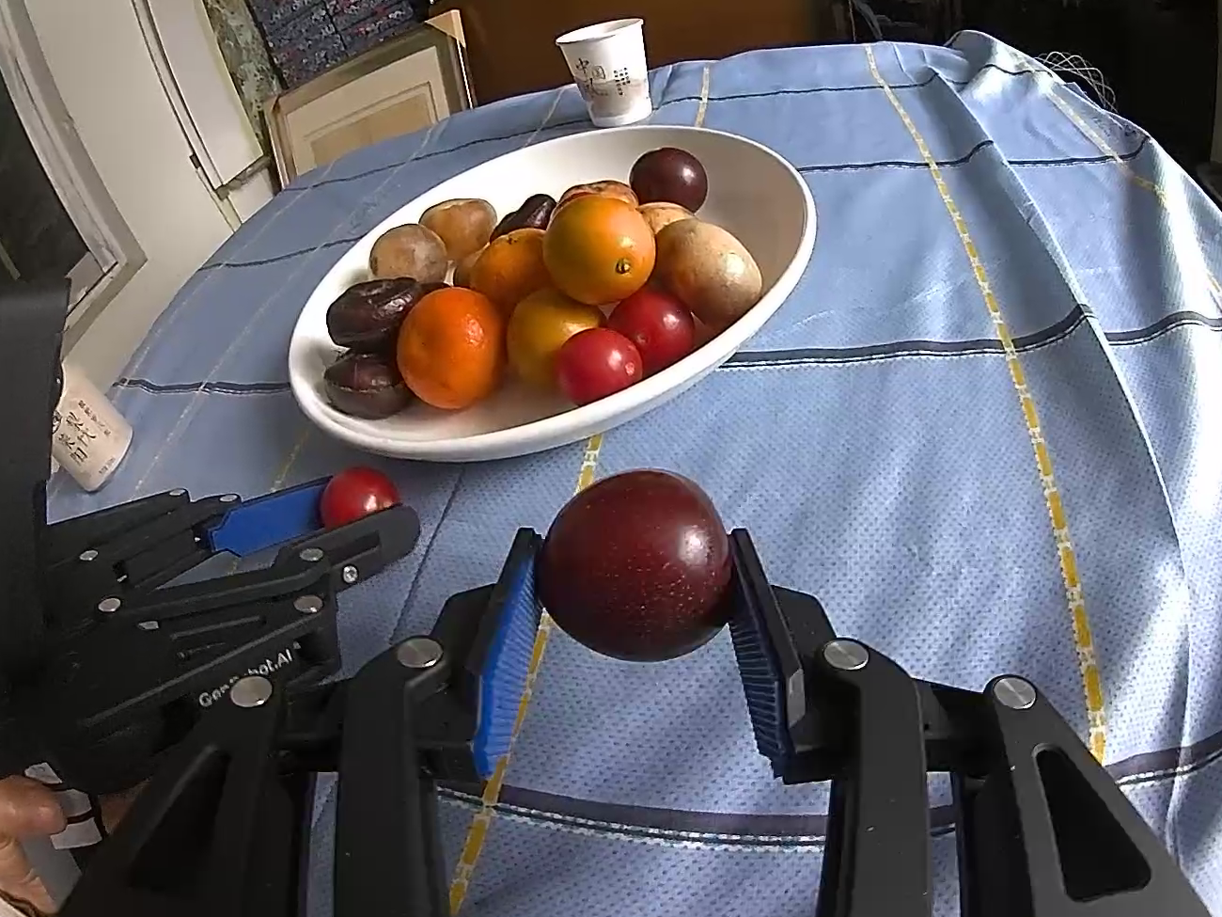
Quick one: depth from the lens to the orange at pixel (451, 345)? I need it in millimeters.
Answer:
200 millimeters
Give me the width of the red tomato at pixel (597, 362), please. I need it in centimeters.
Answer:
2.7 centimeters
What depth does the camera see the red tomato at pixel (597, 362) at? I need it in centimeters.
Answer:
17.9 centimeters
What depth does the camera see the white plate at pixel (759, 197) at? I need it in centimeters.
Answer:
26.6 centimeters
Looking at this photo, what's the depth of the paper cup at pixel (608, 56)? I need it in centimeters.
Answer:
40.3 centimeters
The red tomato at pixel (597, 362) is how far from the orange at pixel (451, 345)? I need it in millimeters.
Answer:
59 millimeters
